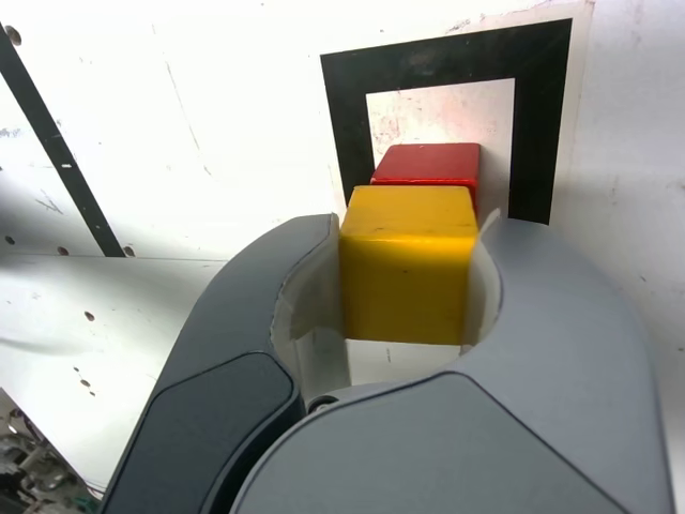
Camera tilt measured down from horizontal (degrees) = 52
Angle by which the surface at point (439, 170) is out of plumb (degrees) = 2
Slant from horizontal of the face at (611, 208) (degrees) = 0
